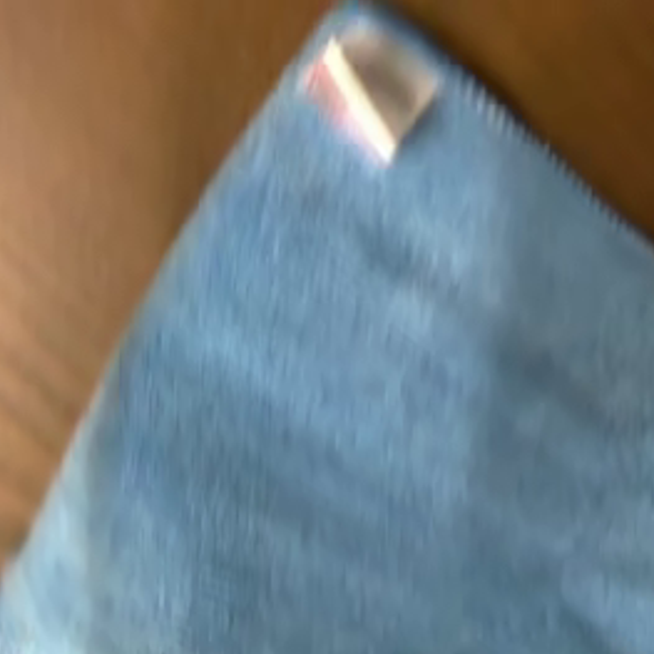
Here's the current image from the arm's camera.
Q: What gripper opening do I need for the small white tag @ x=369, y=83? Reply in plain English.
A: Looks like 23 mm.
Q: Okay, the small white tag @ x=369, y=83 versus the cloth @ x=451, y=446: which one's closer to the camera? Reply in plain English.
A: The small white tag is closest.
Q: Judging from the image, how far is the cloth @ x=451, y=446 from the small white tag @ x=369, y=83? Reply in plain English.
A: That's roughly 84 mm.
